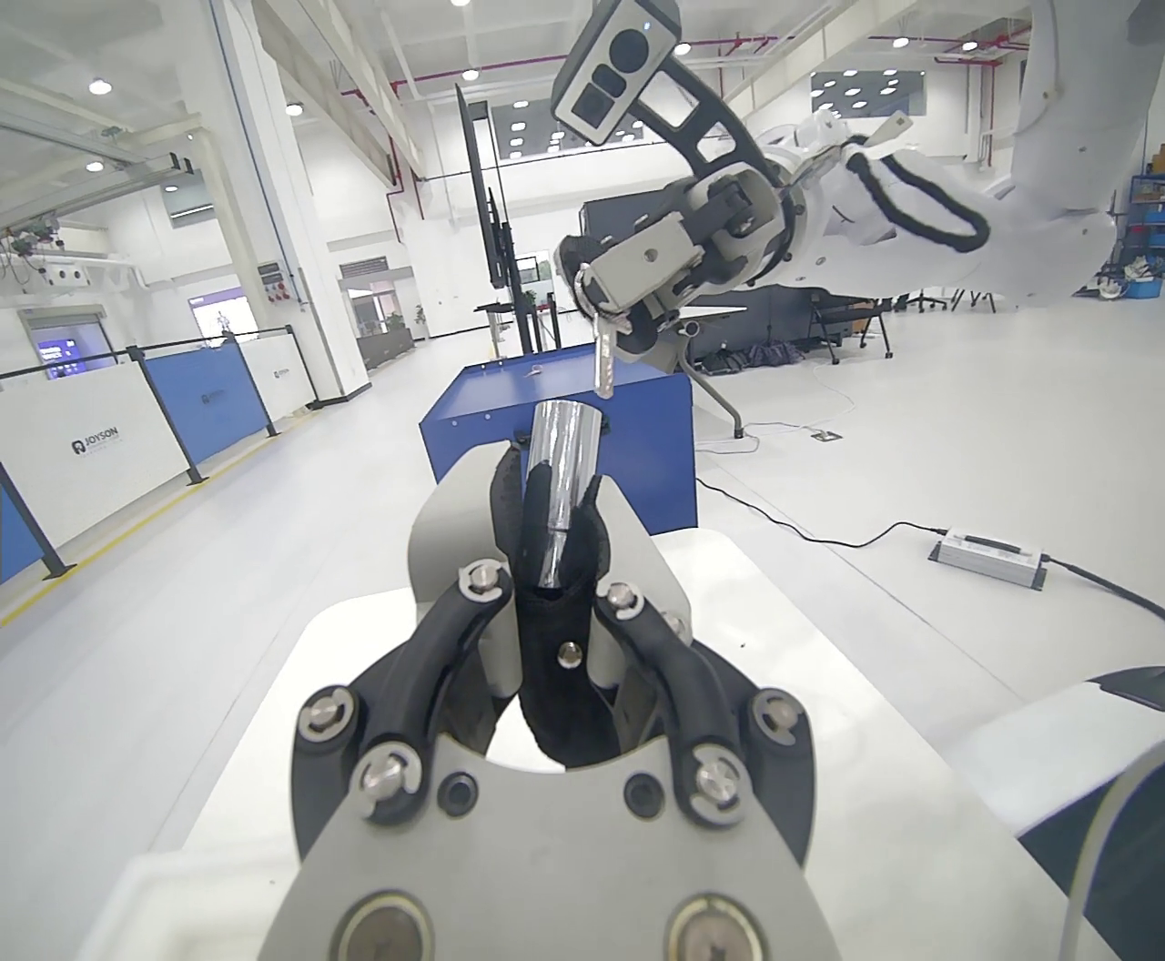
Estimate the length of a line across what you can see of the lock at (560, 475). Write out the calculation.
Actual span: about 5.3 cm
Endpoints: (547, 585), (569, 401)
Apparent span = sqrt((569 - 547)^2 + (585 - 401)^2) = 185 px
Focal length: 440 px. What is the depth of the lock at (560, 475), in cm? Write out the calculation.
Distance from the camera = focal length * actual span / apparent span = 440 * 5.3 / 185 = 12.6 cm
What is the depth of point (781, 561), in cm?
150.7
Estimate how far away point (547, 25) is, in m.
4.659
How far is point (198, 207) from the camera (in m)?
4.966
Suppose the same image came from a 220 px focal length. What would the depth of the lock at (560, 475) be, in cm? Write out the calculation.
Distance from the camera = focal length * actual span / apparent span = 220 * 5.3 / 185 = 6.3 cm
